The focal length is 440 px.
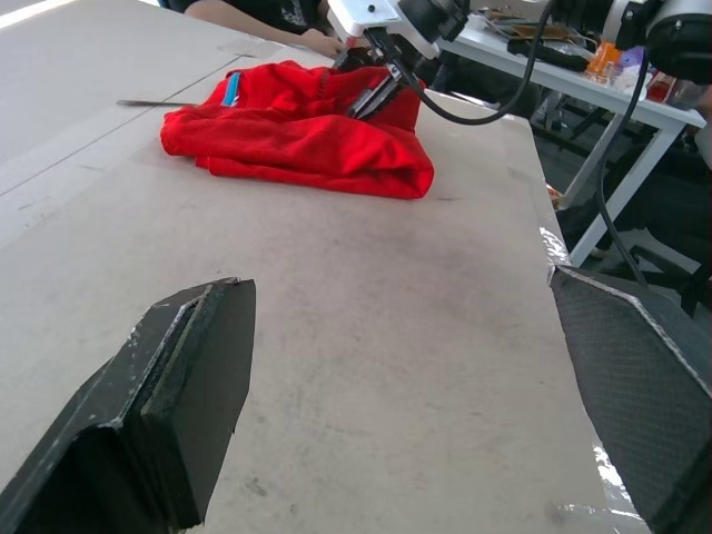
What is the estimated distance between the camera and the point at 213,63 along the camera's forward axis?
519 millimetres

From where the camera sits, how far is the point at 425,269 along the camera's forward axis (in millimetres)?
296

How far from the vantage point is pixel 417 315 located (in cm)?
25.9

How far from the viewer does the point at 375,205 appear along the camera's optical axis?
0.344m

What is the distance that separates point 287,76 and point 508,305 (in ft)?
0.942

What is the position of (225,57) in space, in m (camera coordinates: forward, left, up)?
(0.546, 0.165, 0.260)

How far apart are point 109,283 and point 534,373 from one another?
231 mm

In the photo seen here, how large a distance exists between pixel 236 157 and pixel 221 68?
9.76 inches

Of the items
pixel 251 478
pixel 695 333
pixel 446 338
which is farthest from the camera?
pixel 446 338

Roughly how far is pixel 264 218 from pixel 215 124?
0.096 metres

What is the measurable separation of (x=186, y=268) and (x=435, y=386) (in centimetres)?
15.0

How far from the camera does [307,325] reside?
9.23 inches

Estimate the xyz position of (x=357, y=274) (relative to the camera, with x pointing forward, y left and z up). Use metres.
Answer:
(0.276, 0.000, -0.006)

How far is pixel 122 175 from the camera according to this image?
303 millimetres

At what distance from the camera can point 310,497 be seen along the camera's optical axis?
0.166 m

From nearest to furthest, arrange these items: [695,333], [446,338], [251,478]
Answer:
1. [695,333]
2. [251,478]
3. [446,338]

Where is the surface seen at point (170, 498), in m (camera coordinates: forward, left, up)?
(0.062, 0.027, -0.034)

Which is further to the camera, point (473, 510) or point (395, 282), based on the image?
point (395, 282)

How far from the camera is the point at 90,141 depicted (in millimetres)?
328

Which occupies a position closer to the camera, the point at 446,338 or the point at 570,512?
the point at 570,512

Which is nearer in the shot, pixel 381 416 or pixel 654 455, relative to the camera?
pixel 654 455

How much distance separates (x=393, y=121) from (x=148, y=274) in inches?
10.90

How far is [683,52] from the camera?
0.993ft
